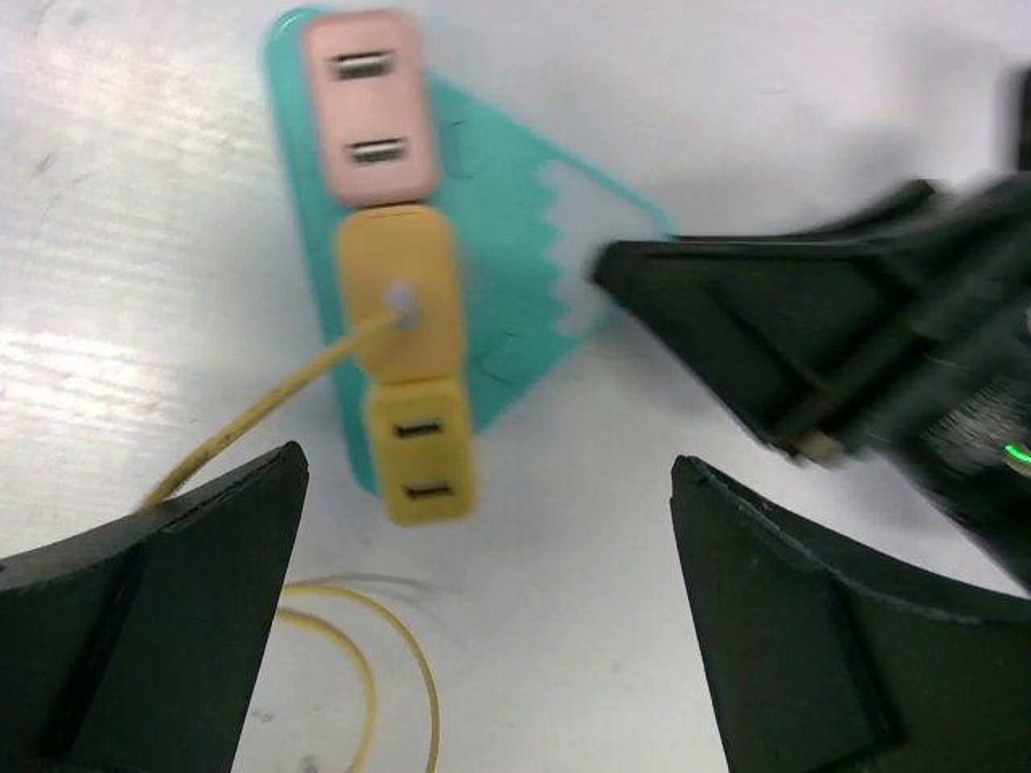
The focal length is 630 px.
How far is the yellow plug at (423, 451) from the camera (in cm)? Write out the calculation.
Physical size ~ 2.7 cm
Opposite edges: (373, 455), (471, 448)
Apparent size = sqrt((471 - 373)**2 + (455 - 448)**2) = 98 px
Distance from the camera = focal length * physical size / apparent size = 630 * 2.7 / 98 = 17.4 cm
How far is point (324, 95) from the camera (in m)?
0.144
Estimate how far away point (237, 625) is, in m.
0.113
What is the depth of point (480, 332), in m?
0.206
